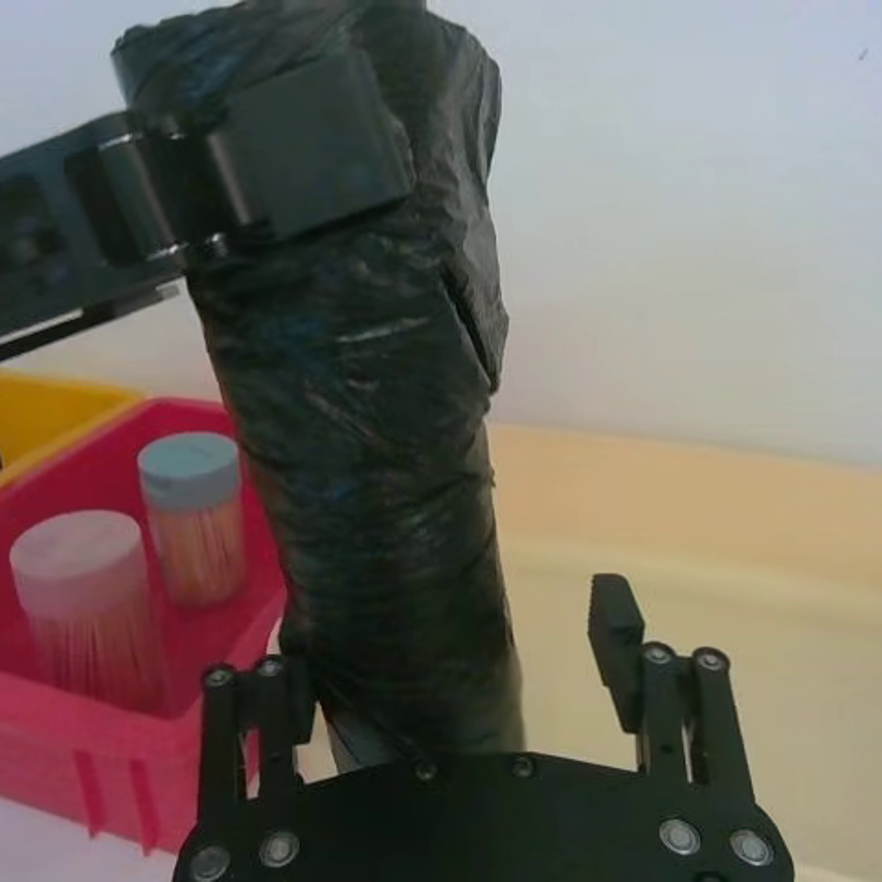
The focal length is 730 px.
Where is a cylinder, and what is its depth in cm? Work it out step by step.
Location: (190, 473)
Endpoints: (186, 435), (201, 605)
Size in the image = √((201 - 186)² + (605 - 435)²) = 171 px
Physical size ≈ 9.1 cm
Depth = focal length × physical size / size in the image = 730 × 9.1 / 171 = 38.8 cm
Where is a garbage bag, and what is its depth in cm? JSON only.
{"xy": [377, 500], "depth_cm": 14.0}
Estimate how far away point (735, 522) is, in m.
0.422
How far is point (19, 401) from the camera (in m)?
0.493
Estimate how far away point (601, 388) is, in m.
0.466
